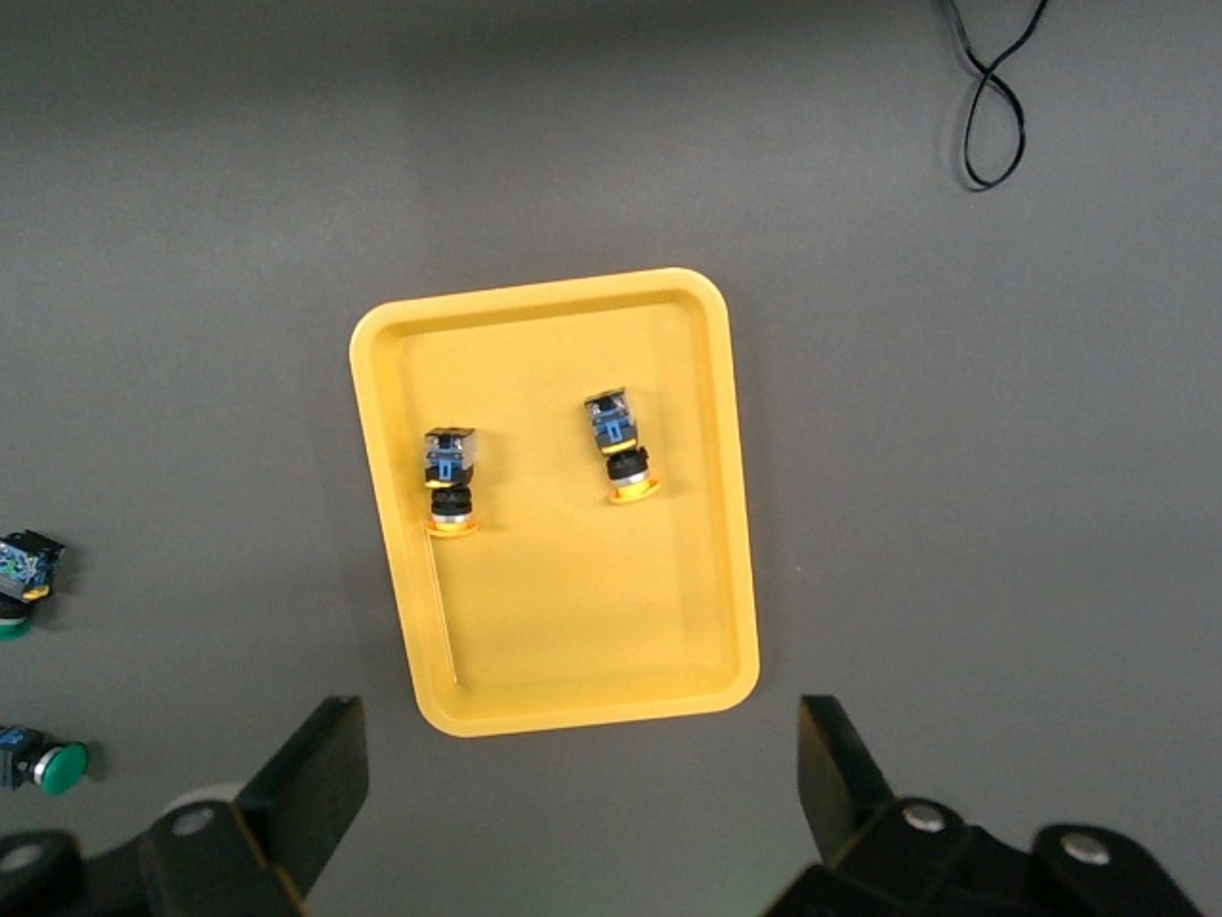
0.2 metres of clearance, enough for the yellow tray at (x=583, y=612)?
no

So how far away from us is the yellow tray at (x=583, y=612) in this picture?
about 58.3 centimetres

